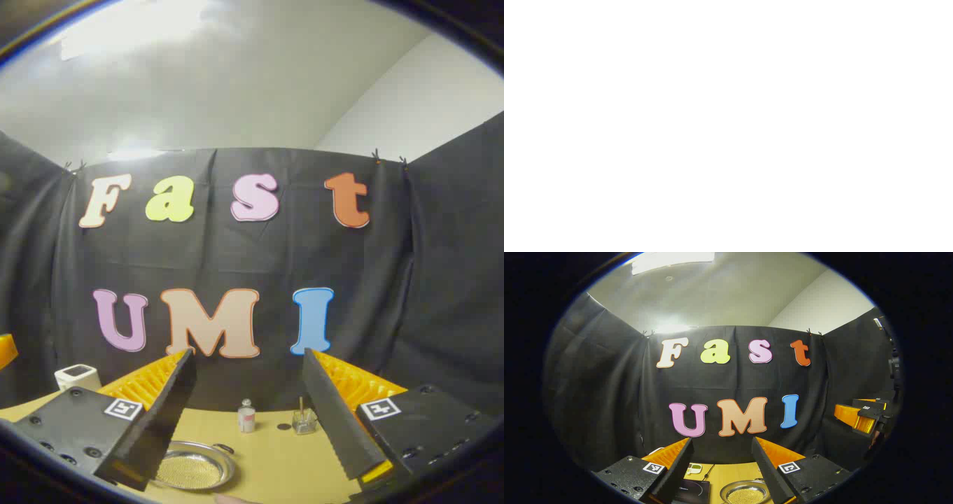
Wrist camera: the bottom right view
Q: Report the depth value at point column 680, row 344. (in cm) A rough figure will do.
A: approx. 93 cm
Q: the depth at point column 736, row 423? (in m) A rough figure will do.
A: approx. 0.75 m
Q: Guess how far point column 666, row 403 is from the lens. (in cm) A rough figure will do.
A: approx. 81 cm
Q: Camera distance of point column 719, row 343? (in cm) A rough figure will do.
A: approx. 90 cm
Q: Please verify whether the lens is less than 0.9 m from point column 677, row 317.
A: no
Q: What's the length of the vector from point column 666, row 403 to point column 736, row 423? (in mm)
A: approx. 545 mm
